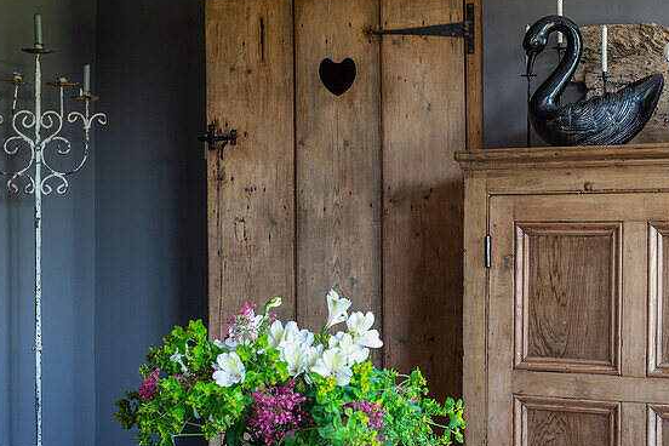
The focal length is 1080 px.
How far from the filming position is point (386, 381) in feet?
5.89

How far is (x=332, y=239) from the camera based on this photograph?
147 inches

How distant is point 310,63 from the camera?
3.77 m

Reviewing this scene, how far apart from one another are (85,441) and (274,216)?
4.36ft

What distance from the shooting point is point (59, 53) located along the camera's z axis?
172 inches

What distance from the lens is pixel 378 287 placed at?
145 inches

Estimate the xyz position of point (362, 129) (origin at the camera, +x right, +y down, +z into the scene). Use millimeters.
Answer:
(99, -321, 3700)

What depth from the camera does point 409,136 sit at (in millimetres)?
3637

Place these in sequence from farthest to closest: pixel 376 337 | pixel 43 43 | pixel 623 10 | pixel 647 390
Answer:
pixel 43 43
pixel 623 10
pixel 647 390
pixel 376 337

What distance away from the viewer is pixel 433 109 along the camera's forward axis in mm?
3609

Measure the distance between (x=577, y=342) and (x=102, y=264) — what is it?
2.19 metres

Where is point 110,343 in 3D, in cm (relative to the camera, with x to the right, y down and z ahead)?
(-89, 48, 439)

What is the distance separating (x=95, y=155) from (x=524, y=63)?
6.03 feet

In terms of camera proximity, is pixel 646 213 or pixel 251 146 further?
pixel 251 146

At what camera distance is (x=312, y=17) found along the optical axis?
3762mm

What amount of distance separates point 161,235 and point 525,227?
1748 millimetres

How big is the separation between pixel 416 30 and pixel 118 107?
138 cm

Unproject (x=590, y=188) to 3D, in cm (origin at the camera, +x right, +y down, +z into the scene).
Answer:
(71, -10, 292)

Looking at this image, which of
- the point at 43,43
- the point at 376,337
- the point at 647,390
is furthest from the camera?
the point at 43,43

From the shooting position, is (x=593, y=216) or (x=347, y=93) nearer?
(x=593, y=216)

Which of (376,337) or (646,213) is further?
(646,213)

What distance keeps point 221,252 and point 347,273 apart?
1.58 ft

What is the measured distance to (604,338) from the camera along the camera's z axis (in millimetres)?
2899
